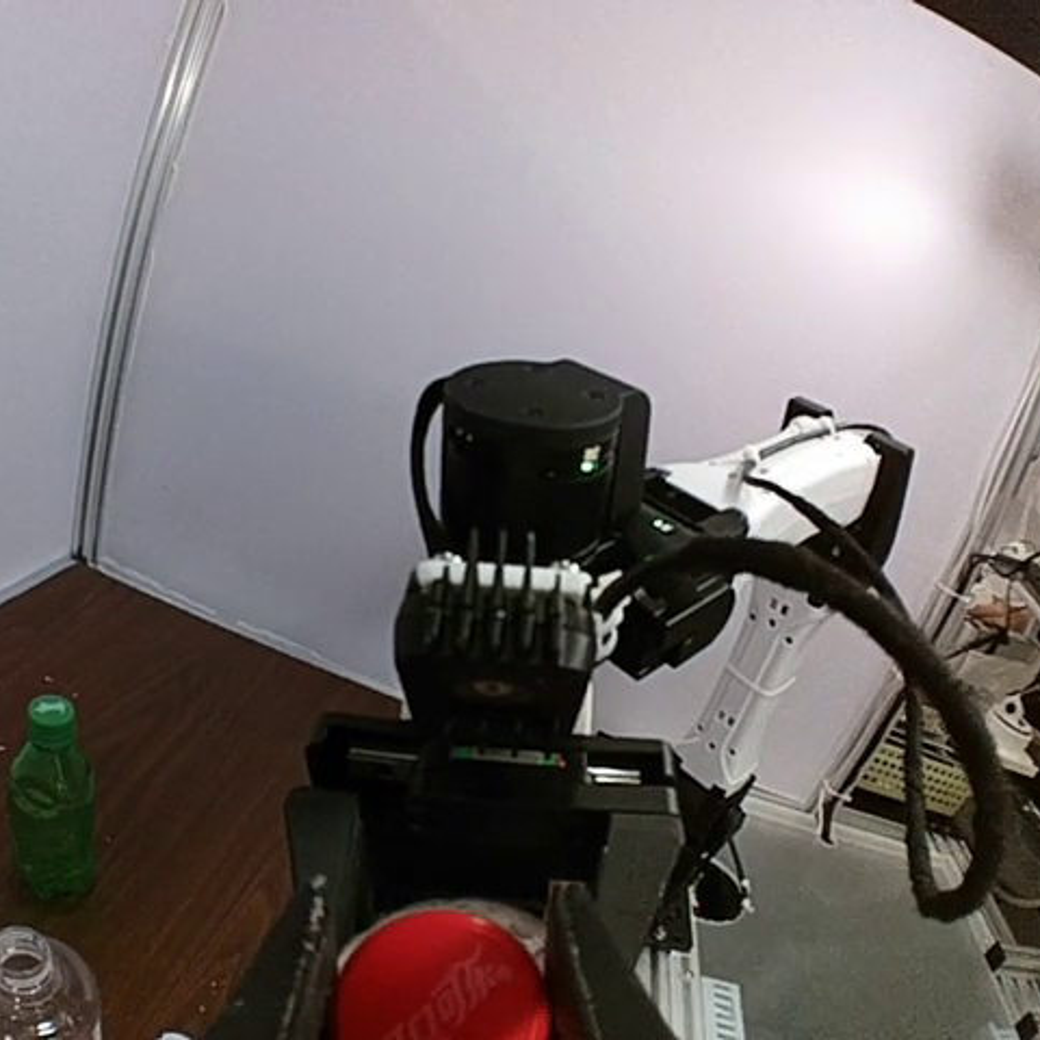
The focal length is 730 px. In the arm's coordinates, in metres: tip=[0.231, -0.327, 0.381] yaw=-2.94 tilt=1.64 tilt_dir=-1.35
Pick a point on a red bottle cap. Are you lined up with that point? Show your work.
Red bottle cap: pixel (440, 986)
Spot straight below the gripper: below the image
Error right in the image: about 0.000 m
Error up in the image: about -0.014 m (measured parallel to the ground, though from here the point appears above the landing spot)
Image right, in the arm's axes = (cos(yaw), sin(yaw)) = (cos(-2.94), sin(-2.94)) = (-0.980, -0.200)
Image up, in the arm's axes = (-sin(yaw), cos(yaw)) = (0.200, -0.980)
Move = error right * image right + error up * image up = 0.000 * (-0.980, -0.200) + (-0.014) * (0.200, -0.980) = (-0.003, 0.014) m
Target = tip + move = (0.231, -0.327) + (-0.003, 0.014) = (0.228, -0.313) m
Length of the move = sqrt((-0.003)^2 + 0.014^2) = 0.014 m
Lined up (within 0.02 m)? 0.014 < 0.02, so yes
